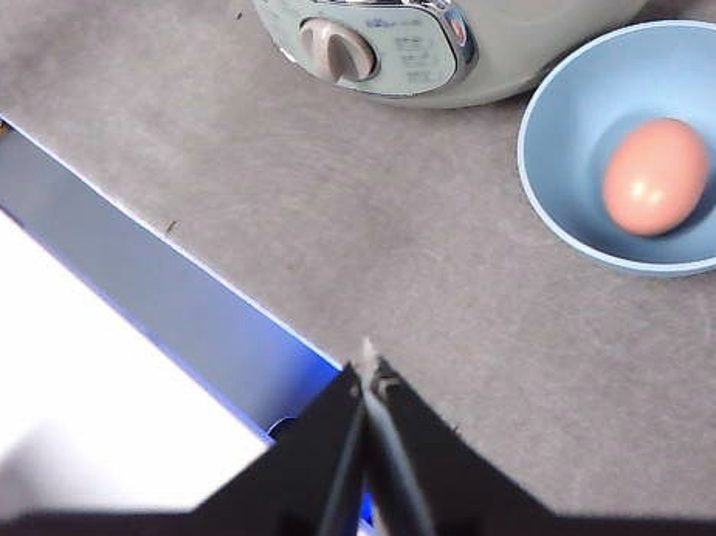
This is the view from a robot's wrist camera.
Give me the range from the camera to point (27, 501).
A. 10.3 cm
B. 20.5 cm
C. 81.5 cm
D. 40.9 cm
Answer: D. 40.9 cm
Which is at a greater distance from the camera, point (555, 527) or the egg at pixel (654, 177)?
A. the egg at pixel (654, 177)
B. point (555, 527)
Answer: A. the egg at pixel (654, 177)
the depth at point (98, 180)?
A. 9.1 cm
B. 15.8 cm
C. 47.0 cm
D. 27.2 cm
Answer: C. 47.0 cm
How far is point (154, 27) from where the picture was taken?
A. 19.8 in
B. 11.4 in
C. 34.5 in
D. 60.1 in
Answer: A. 19.8 in
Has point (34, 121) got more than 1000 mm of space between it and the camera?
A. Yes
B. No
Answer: B. No
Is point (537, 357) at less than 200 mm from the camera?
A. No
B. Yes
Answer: A. No
